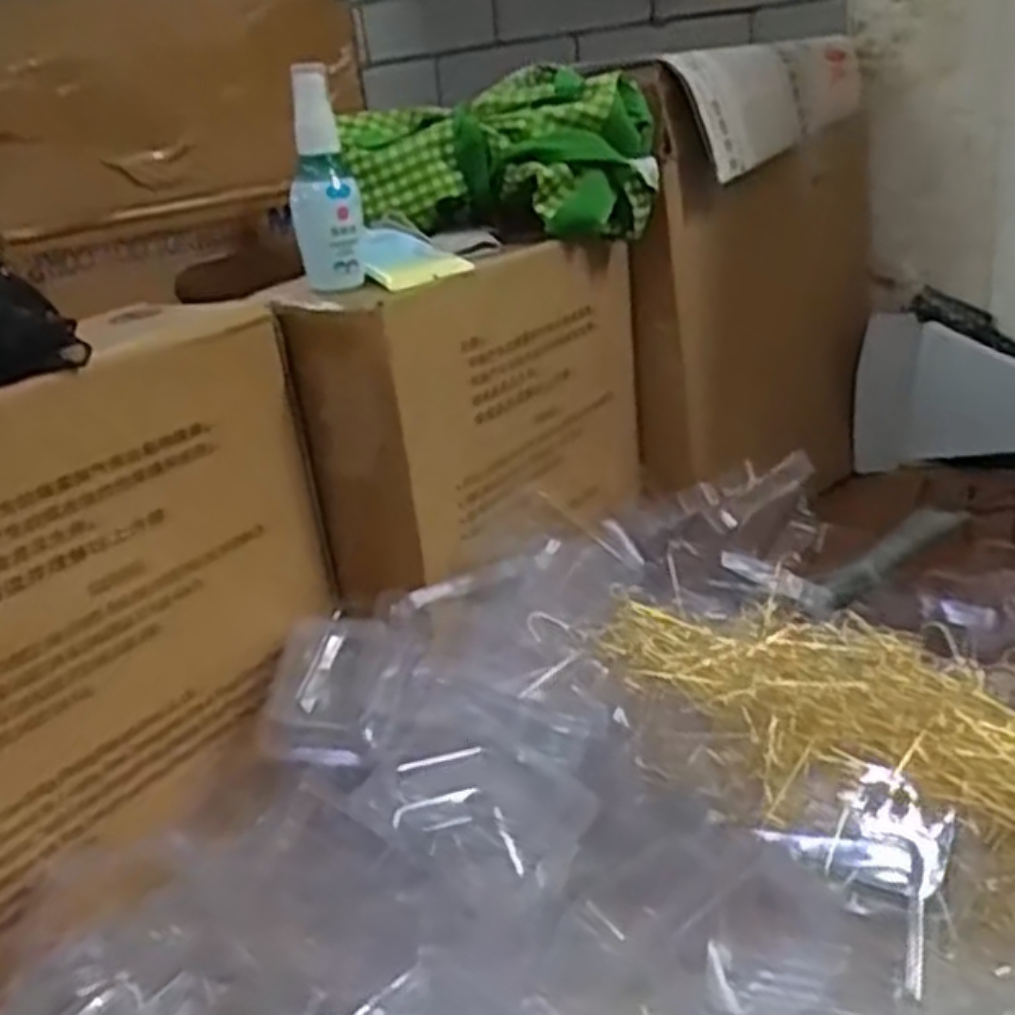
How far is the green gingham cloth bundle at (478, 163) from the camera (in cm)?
72.8
